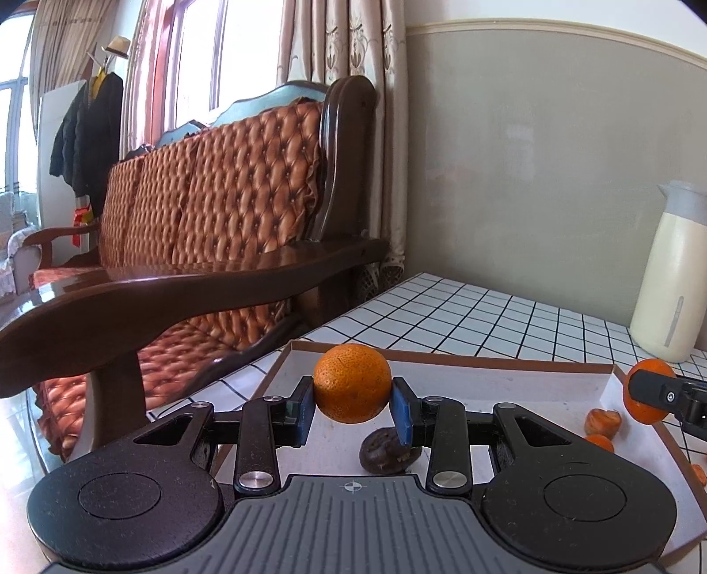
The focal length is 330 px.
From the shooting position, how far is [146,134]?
1.300 metres

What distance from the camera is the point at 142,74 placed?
44.80 inches

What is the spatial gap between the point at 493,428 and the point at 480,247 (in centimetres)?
58.2

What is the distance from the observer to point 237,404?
276mm

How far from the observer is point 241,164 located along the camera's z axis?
0.652 meters

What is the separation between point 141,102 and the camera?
119.9cm

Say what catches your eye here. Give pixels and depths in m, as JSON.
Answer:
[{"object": "dark wrinkled fruit", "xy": [385, 451], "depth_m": 0.198}, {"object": "wooden sofa armrest", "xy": [199, 291], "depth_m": 0.321}, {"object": "shallow white tray", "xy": [522, 369], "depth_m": 0.268}]

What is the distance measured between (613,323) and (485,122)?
44.2 cm

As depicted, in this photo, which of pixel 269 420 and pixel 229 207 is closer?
pixel 269 420

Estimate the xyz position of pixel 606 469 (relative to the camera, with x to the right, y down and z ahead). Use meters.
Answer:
(0.058, 0.038, 0.052)

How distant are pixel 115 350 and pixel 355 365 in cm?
25.2

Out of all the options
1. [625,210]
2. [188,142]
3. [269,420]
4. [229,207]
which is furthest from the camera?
[188,142]

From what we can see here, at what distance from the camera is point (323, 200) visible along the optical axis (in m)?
0.565

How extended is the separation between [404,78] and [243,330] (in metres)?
0.617

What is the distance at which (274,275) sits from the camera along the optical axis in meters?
0.413

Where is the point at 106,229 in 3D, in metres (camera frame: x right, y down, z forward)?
(-1.217, -0.378, 1.257)

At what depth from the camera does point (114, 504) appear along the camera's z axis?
0.140 ft

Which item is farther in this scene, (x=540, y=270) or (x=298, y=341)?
(x=540, y=270)
